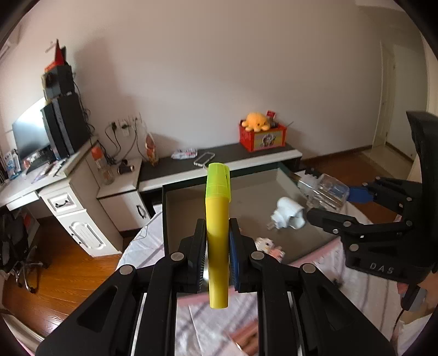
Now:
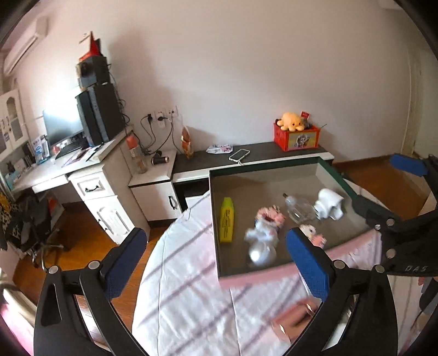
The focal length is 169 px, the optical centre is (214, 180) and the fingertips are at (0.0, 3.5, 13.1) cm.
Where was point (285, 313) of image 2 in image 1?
[244, 328]
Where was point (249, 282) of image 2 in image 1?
[207, 298]
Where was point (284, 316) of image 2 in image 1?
[244, 331]
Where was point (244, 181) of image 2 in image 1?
[200, 193]
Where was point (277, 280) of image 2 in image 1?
[235, 296]
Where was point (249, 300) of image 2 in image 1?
[208, 316]
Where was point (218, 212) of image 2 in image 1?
[172, 229]
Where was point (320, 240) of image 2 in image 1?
[279, 254]
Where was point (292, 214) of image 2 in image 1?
[249, 226]
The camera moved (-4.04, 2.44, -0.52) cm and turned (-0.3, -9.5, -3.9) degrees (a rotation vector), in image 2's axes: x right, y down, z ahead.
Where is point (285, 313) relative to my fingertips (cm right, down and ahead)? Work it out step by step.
Match in image 1: (244, 328)
Lens distortion: too large to triangulate
Depth by eye ≈ 15.7 cm
Right of the camera ≈ 9.3 cm
Down from the camera ≈ 17.7 cm
From the fingertips = (right, down, depth) − fingertips = (9.3, 17.7, 15.7) − (0.0, 3.5, 13.1) = (9.3, 14.2, 2.6) cm
Is that point where the fingertips would close? no
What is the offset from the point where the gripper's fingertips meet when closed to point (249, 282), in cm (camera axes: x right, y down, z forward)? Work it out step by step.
Match in image 1: (207, 298)
Lens distortion: too large to triangulate
Depth by eye ≈ 19.5 cm
Right of the camera ≈ 4.7 cm
Down from the camera ≈ 13.8 cm
From the fingertips = (right, down, depth) − fingertips = (4.7, 13.8, 19.5) − (0.0, 3.5, 13.1) = (4.7, 10.3, 6.4) cm
Is that point where the fingertips would close? no
